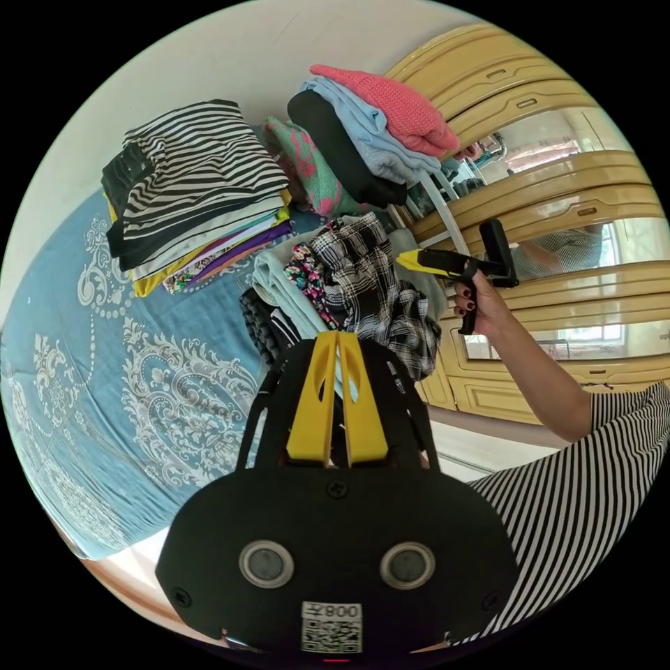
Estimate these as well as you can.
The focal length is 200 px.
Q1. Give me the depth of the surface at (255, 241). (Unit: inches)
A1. 18.6

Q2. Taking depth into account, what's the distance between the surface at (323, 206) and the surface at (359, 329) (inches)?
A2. 16.4

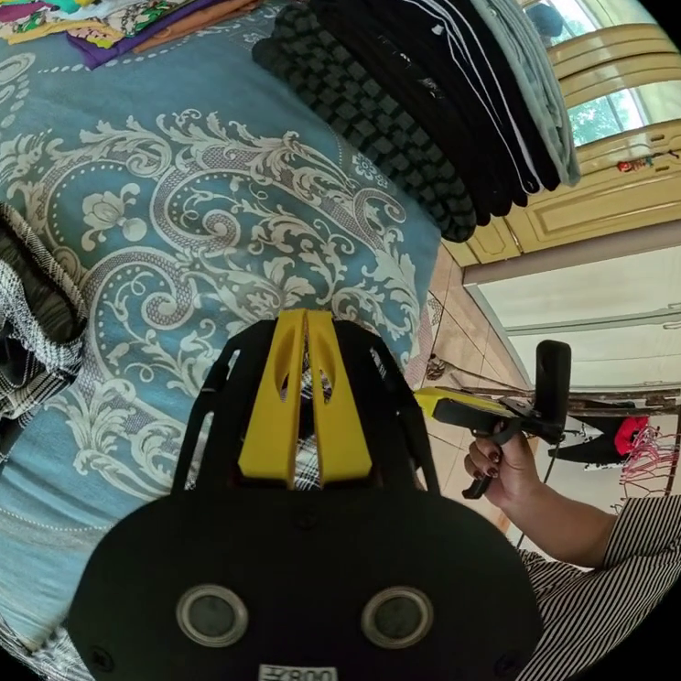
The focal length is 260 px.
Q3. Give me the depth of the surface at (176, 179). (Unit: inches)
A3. 7.6

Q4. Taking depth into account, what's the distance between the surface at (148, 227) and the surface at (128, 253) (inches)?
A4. 1.2

